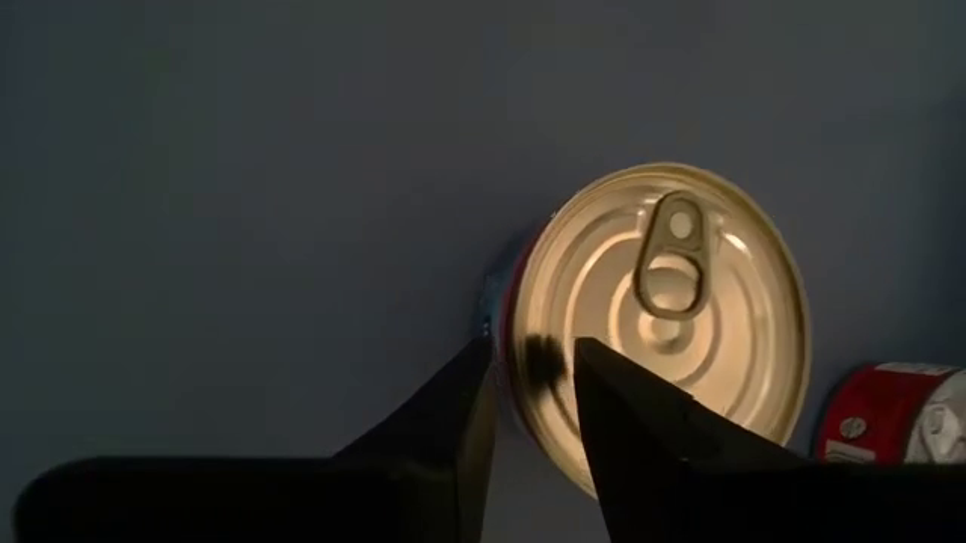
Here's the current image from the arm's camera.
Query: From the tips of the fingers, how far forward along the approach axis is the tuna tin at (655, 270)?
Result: 1.8 centimetres in the pointing direction.
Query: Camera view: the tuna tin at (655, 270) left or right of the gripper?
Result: From what I can see, right.
